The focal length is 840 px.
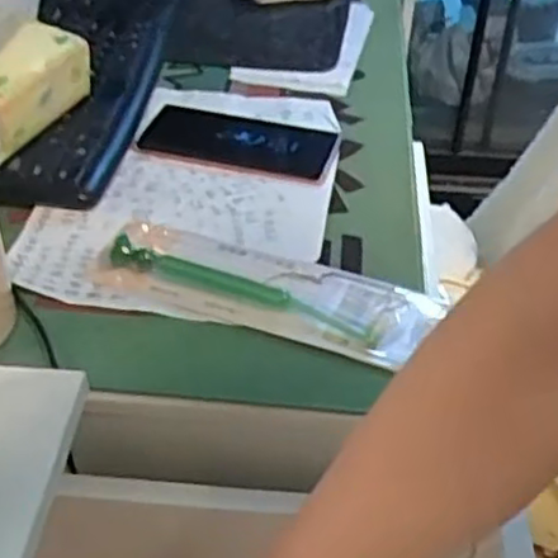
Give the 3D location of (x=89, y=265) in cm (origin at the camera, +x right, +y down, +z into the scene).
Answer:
(-12.9, -0.9, 56.8)

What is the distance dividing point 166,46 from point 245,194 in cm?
26.1

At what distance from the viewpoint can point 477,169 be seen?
1932 millimetres

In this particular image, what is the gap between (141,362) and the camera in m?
0.49

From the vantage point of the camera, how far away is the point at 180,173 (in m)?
0.66

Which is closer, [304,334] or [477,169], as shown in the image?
[304,334]

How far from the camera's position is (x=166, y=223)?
60.5 cm

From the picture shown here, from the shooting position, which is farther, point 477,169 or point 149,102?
point 477,169

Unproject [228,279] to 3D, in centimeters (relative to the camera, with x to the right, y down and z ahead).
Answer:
(-3.2, 0.0, 54.1)

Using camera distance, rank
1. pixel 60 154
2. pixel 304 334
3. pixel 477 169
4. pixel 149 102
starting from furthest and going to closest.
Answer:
pixel 477 169, pixel 149 102, pixel 60 154, pixel 304 334

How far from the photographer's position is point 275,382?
1.605ft

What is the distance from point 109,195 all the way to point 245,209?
10.5 centimetres

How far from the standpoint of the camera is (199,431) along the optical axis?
0.48 metres

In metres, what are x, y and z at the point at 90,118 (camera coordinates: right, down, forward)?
(-0.153, -0.130, 0.682)

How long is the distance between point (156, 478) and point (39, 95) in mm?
304

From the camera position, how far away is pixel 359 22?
0.90 m

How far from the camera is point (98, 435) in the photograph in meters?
0.48

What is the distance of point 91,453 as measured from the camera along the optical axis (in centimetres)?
48.3

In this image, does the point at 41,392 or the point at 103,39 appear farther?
the point at 103,39

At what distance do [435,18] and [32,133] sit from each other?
1.64m

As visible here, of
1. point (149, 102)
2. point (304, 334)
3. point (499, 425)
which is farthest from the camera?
point (149, 102)

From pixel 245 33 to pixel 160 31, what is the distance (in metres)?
0.09
